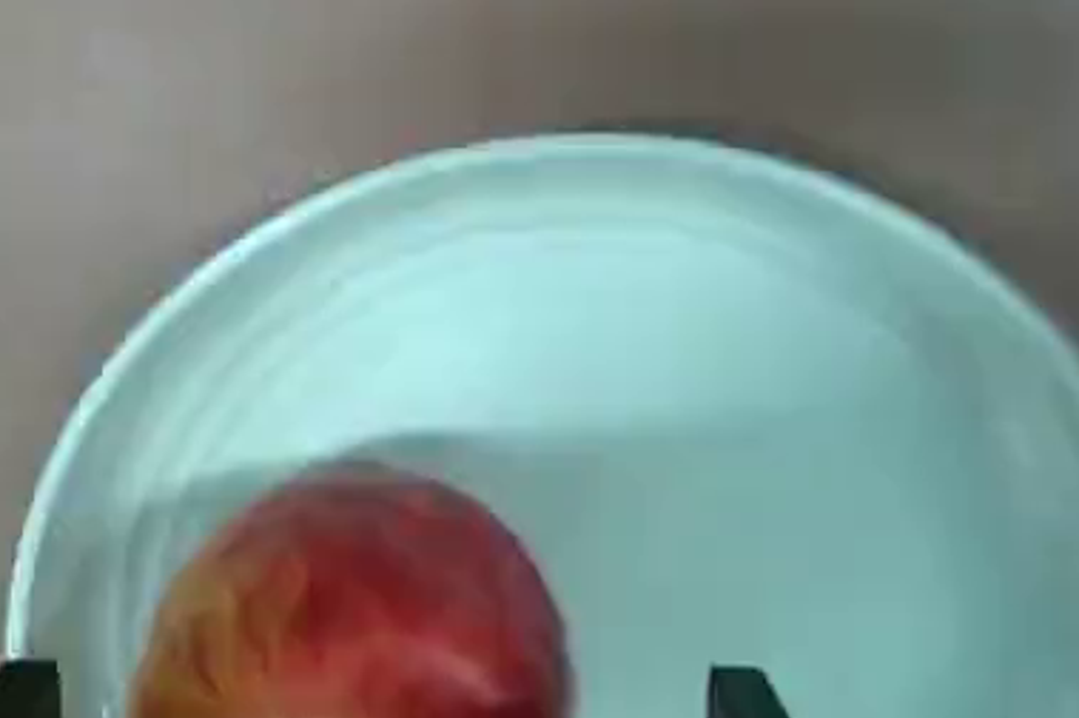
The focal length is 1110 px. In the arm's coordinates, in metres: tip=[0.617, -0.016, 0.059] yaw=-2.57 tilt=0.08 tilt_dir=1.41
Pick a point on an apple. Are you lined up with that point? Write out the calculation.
Apple: pixel (351, 699)
Where the gripper would land: (390, 681)
Error right in the picture ~ -0.004 m
Error up in the picture ~ 0.003 m
Picture right, in the arm's axes = (cos(yaw), sin(yaw)) = (cos(-2.57), sin(-2.57)) = (-0.841, -0.541)
Picture up, in the arm's axes = (-sin(yaw), cos(yaw)) = (0.541, -0.841)
Move = error right * picture right + error up * picture up = -0.004 * (-0.841, -0.541) + 0.003 * (0.541, -0.841) = (0.005, 0.000) m
Goal = tip + move = (0.617, -0.016) + (0.005, 0.000) = (0.622, -0.016) m
Distance to move = sqrt(0.005**2 + 0.000**2) = 0.005 m
Lined up (within 0.02 m)? 0.005 < 0.02, so yes
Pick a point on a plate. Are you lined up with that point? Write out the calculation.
Plate: pixel (781, 437)
Where the gripper would land: (390, 681)
Error right in the picture ~ 0.063 m
Error up in the picture ~ 0.022 m
Picture right, in the arm's axes = (cos(yaw), sin(yaw)) = (cos(-2.57), sin(-2.57)) = (-0.841, -0.541)
Picture up, in the arm's axes = (-sin(yaw), cos(yaw)) = (0.541, -0.841)
Move = error right * picture right + error up * picture up = 0.063 * (-0.841, -0.541) + 0.022 * (0.541, -0.841) = (-0.041, -0.053) m
Goal = tip + move = (0.617, -0.016) + (-0.041, -0.053) = (0.576, -0.069) m
Distance to move = sqrt((-0.041)**2 + (-0.053)**2) = 0.067 m
Lined up (within 0.02 m)? 0.067 >= 0.02, so no
